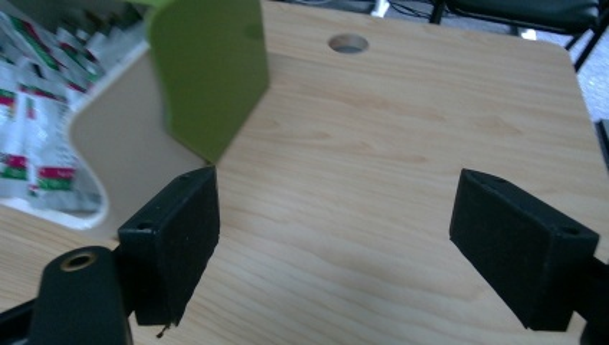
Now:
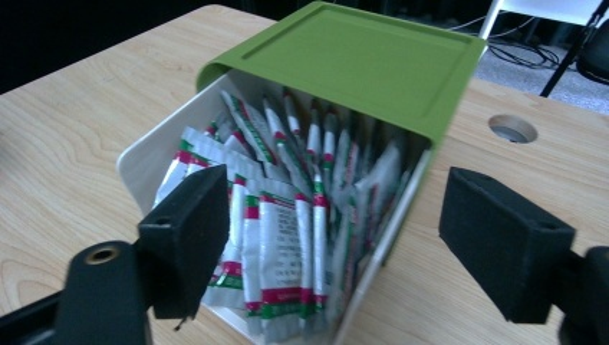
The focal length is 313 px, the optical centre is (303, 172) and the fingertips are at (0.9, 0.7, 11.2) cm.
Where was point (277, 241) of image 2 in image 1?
[57, 130]
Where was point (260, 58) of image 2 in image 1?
out of view
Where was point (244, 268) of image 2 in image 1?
[29, 160]
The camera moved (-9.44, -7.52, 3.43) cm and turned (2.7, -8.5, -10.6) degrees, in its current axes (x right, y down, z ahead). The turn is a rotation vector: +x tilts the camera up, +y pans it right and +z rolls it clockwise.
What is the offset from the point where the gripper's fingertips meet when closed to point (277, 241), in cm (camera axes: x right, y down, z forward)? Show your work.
In image 1: (57, 130)
Lens distortion: small
Corrected for the turn = (57, 130) rotated by (-2.7, 8.5, 10.6) degrees = (135, 112)
Shift in x = 135 − 277 = -142 px
Pixels from centre = 135 − 303 = -168 px
Depth = (focal length × move right − pixels from centre × move ahead) ÷ shift = (313 × (-9.44) − (-168) × 3.43) ÷ (-142) = (-2954.72 − (-576.24)) ÷ (-142) = -2378.48 ÷ (-142) = 16.7 cm
Right of the camera = (x − centre x) × depth ÷ focal length = (277 − 303) × 16.7 ÷ 313 = -1.4 cm
Down from the camera = (y − centre y) × depth ÷ focal length = (241 − 172) × 16.7 ÷ 313 = 3.7 cm
Offset = (right, down, depth) − fingertips = (-1.4, 3.7, 16.7) − (0.9, 0.7, 11.2) = (-2.3, 3.0, 5.5) cm
Is that point where the fingertips would close? no
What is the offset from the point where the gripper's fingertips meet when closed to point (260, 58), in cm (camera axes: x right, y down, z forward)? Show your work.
In image 1: out of view, so can't triangulate
Estimated depth ≈ 19.8 cm
Right of the camera = (x − centre x) × depth ÷ focal length = (260 − 303) × 19.8 ÷ 313 = -2.7 cm
Down from the camera = (y − centre y) × depth ÷ focal length = (58 − 172) × 19.8 ÷ 313 = -7.2 cm
Offset = (right, down, depth) − fingertips = (-2.7, -7.2, 19.8) − (0.9, 0.7, 11.2) = (-3.6, -7.9, 8.6) cm
Is that point where the fingertips would close? no
